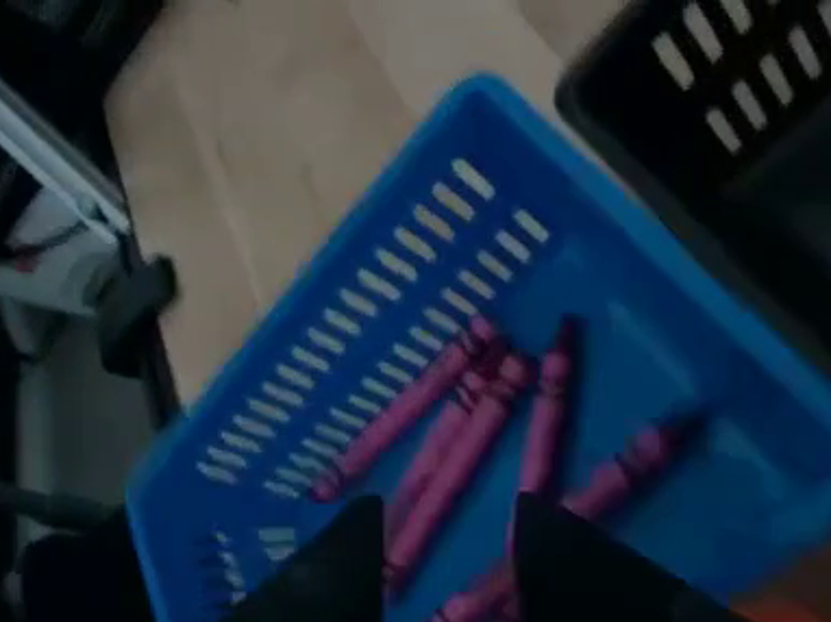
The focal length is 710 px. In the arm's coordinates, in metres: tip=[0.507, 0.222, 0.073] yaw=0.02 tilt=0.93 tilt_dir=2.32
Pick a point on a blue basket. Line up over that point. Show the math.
Blue basket: pixel (599, 283)
Spot straight below the gripper: (648, 542)
Error right in the picture ≈ -0.006 m
Error up in the picture ≈ 0.065 m
Picture right, in the arm's axes = (cos(yaw), sin(yaw)) = (cos(0.02), sin(0.02)) = (1.000, 0.020)
Picture up, in the arm's axes = (-sin(yaw), cos(yaw)) = (-0.020, 1.000)
Move = error right · picture right + error up · picture up = -0.006 · (1.000, 0.020) + 0.065 · (-0.020, 1.000) = (-0.007, 0.065) m
Target = tip + move = (0.507, 0.222) + (-0.007, 0.065) = (0.500, 0.287) m
Length of the move = √((-0.007)² + 0.065²) = 0.065 m
Already lined up (within 0.02 m)? 0.065 ≥ 0.02, so no
